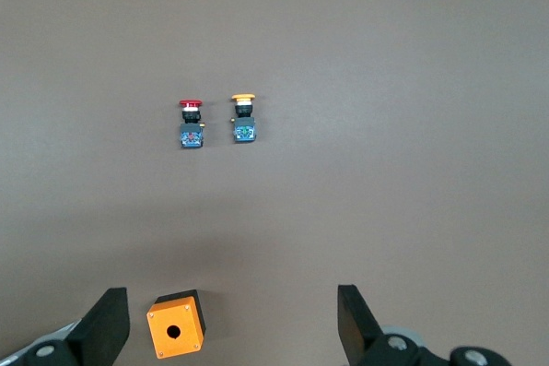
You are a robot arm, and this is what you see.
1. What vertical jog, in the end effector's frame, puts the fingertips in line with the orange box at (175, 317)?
0.228 metres down
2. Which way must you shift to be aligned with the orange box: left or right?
left
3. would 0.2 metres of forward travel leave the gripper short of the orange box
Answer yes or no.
yes
